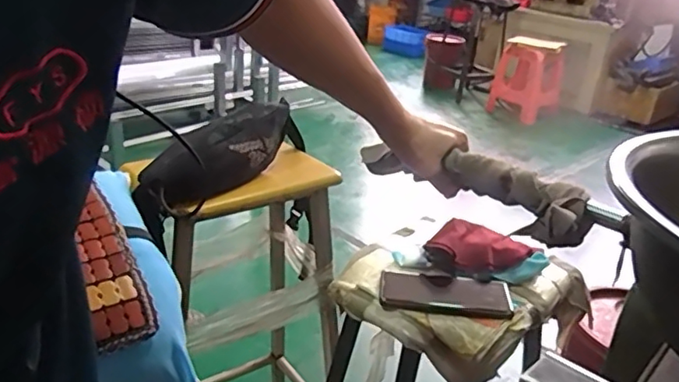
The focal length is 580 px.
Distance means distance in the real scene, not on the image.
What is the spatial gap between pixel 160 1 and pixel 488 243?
59.6 cm

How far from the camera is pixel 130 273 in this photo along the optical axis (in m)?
0.62

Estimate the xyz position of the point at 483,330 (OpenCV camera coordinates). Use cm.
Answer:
(16.7, 16.3, 67.9)

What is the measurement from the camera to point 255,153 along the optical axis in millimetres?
977

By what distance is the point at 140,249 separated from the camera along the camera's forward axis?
2.153ft

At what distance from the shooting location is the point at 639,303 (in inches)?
28.37

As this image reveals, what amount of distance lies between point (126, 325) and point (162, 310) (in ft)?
0.14

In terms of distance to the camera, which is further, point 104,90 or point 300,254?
point 300,254

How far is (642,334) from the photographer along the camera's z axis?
0.72 metres

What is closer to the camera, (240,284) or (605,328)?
(605,328)

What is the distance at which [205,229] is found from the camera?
1106 millimetres

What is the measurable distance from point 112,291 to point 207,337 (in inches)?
15.93

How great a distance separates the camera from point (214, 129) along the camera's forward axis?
87.5 cm

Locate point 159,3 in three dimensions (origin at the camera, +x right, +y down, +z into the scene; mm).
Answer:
(-99, -103, 319)

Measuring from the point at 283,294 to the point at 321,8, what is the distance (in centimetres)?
67.1

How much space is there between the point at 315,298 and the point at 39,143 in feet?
2.87

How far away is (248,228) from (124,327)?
0.59 metres

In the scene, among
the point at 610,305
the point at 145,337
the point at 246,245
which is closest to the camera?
the point at 145,337

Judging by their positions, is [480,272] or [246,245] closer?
[480,272]

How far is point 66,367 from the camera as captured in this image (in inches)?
15.76

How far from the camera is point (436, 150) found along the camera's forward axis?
1.933 feet

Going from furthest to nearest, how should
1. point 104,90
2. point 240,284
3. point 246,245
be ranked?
point 240,284
point 246,245
point 104,90

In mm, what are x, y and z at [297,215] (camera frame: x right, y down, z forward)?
(-84, 50, 1181)
